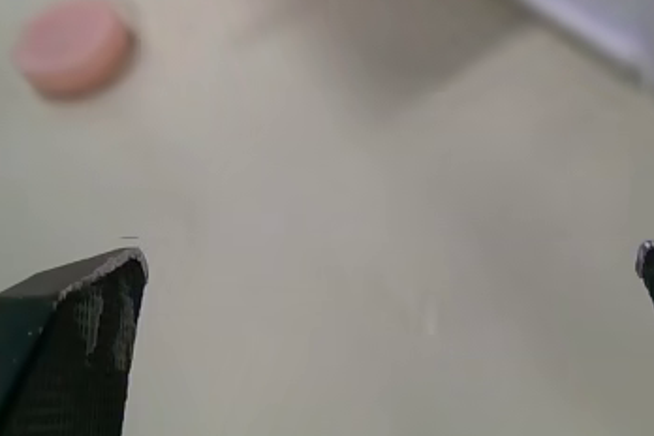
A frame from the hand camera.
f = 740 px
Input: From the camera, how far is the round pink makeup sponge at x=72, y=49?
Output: Roughly 33 centimetres
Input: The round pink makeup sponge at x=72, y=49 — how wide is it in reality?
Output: Roughly 5 centimetres
